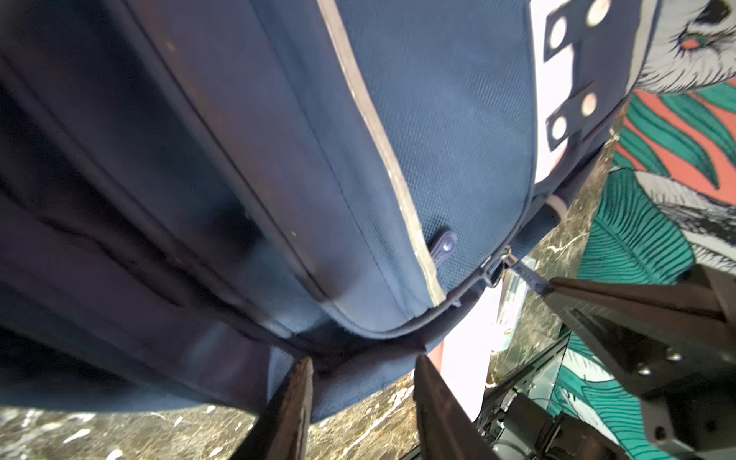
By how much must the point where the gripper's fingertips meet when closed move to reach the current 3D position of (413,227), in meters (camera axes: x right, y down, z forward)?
(0.025, -0.049, 0.026)

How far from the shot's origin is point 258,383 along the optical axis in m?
0.10

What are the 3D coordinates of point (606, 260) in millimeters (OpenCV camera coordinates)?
(550, 79, 578)

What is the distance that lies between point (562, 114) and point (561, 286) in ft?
0.36

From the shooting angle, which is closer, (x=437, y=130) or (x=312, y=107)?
(x=312, y=107)

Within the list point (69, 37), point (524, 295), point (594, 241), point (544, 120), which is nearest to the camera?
point (69, 37)

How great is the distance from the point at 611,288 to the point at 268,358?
8.32 inches

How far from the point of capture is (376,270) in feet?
0.39

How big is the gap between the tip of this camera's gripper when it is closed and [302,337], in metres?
0.04

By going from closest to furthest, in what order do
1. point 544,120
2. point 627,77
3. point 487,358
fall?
point 544,120, point 627,77, point 487,358

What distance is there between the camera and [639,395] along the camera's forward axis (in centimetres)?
16.8

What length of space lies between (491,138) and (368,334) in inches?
4.42

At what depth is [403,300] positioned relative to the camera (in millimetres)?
135

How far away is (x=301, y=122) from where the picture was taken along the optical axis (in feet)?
0.28

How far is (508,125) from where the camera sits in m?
0.14

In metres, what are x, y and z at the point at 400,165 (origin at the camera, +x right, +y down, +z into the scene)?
(0.016, -0.022, 0.107)

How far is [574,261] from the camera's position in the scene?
51.6cm

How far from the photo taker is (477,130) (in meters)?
0.13

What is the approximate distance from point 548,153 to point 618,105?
110 mm

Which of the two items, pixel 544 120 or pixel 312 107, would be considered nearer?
pixel 312 107

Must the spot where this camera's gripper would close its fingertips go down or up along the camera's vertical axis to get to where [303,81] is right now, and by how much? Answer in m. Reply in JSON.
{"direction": "up", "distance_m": 0.091}

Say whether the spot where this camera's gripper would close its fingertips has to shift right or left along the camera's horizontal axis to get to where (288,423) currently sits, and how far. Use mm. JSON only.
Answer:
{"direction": "left", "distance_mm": 18}

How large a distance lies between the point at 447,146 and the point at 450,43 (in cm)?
3.8

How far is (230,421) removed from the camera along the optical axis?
17.0cm

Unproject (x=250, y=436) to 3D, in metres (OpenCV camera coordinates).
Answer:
(-0.026, 0.048, 0.062)

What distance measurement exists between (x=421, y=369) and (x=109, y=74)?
122 mm

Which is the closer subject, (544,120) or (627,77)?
(544,120)
